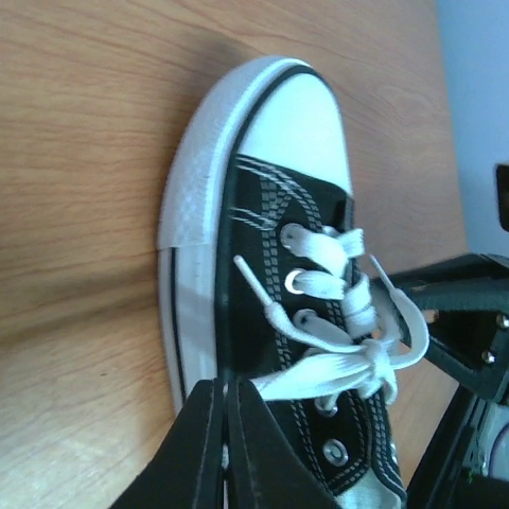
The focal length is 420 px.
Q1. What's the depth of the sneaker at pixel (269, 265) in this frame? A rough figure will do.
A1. 147 mm

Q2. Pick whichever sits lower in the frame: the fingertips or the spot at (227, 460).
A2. the spot at (227, 460)

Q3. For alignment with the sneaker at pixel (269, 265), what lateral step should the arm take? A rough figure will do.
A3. 15 mm to the right

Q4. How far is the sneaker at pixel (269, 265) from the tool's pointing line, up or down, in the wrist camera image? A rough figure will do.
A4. 7 mm up

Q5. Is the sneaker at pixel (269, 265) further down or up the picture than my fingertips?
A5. up

